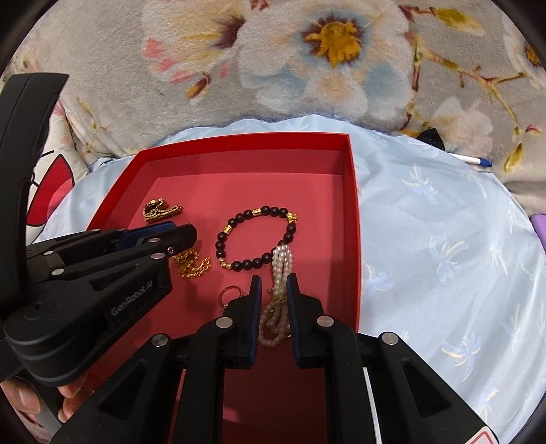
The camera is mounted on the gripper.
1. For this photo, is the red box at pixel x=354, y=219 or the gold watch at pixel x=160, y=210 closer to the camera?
The red box.
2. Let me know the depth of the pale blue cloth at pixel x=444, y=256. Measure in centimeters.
About 13.9 centimeters.
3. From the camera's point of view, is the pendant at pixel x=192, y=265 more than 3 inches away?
Yes.
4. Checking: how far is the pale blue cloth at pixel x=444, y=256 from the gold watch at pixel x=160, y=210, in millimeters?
About 282 millimeters.
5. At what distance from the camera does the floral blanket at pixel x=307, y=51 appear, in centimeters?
About 17.8 centimeters.
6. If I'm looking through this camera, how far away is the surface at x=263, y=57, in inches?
About 7.7 inches.
